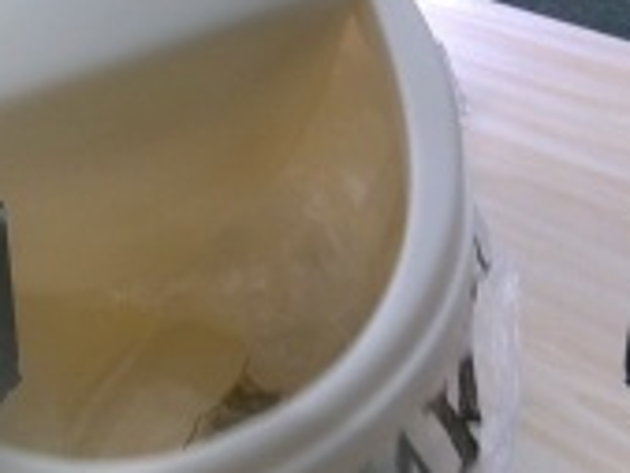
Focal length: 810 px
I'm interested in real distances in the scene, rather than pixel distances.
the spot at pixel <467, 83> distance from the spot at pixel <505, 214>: 77 mm.
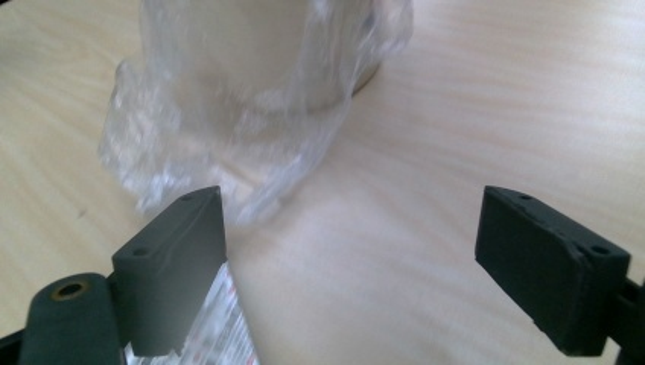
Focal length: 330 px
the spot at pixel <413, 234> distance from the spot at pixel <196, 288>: 120 mm.
